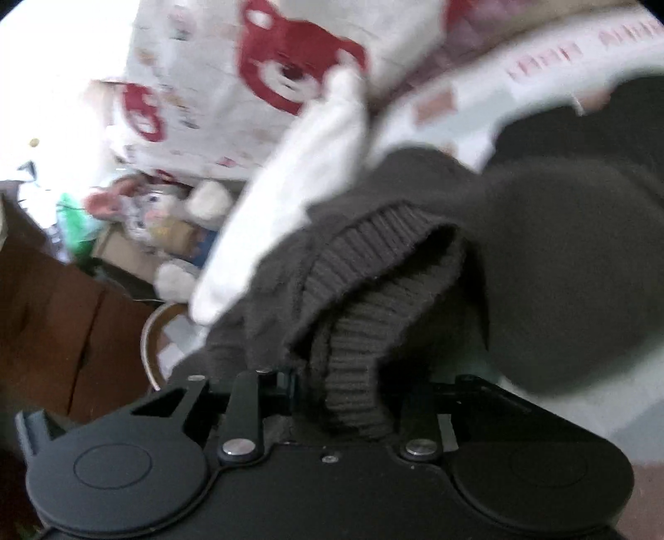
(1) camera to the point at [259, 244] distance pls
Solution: 36.9 centimeters
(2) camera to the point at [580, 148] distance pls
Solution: 15.0 centimeters
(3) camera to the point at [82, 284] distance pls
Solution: 55.4 centimeters
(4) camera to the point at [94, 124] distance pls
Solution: 90.9 centimeters
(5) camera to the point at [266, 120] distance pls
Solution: 56.2 centimeters
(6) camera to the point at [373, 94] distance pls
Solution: 42.3 centimeters
